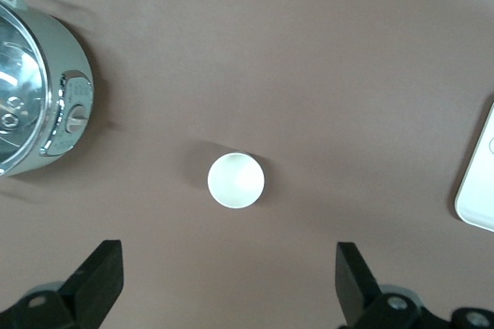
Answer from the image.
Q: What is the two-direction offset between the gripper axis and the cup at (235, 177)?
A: 1.3 cm to the left, 3.8 cm down.
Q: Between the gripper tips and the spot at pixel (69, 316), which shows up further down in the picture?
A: The spot at pixel (69, 316).
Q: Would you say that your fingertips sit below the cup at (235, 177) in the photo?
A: Yes.
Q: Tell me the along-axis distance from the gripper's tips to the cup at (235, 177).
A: Approximately 32.9 cm.
